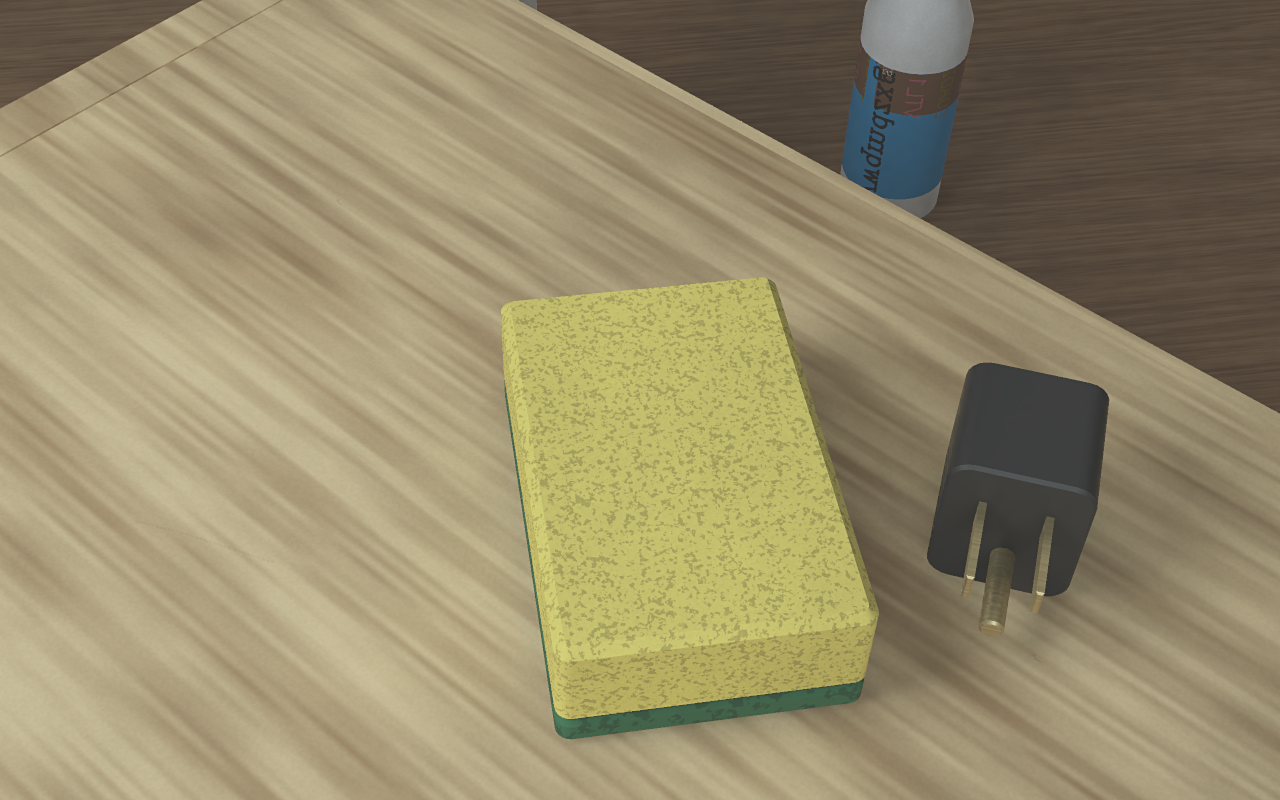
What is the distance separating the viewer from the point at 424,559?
1.100 feet

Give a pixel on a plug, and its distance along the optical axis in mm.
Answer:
[1018, 485], 311 mm

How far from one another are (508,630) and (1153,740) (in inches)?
4.85

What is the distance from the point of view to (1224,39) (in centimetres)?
89.4

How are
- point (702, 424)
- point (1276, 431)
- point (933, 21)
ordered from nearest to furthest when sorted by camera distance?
point (702, 424) → point (1276, 431) → point (933, 21)

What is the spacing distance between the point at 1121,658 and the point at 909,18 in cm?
44.0

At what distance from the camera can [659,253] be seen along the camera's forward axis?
398mm

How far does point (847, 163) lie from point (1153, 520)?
0.455m

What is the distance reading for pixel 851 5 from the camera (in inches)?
35.66

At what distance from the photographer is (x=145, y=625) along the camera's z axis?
32.3 cm

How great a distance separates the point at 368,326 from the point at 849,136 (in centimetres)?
43.7

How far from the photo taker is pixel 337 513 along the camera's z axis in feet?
1.124

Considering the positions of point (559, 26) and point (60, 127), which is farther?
point (559, 26)

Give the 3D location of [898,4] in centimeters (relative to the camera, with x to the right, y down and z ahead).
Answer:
(10.9, -16.7, 70.9)

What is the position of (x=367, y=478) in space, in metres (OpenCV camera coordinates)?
(-0.057, 0.016, 0.349)

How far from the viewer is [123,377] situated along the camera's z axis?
36.7cm

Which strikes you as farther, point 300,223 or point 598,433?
point 300,223

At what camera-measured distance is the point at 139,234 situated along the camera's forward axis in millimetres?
398
